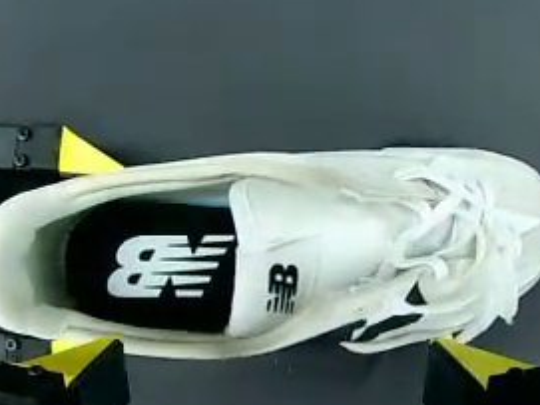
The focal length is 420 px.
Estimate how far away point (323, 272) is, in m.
0.17
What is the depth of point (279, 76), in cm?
23.5
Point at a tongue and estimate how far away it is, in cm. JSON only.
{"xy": [305, 240], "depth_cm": 16.6}
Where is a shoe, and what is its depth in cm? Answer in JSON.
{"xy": [248, 254], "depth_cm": 16.3}
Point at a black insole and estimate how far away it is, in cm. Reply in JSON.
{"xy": [146, 264], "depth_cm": 18.1}
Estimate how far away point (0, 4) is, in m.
0.21
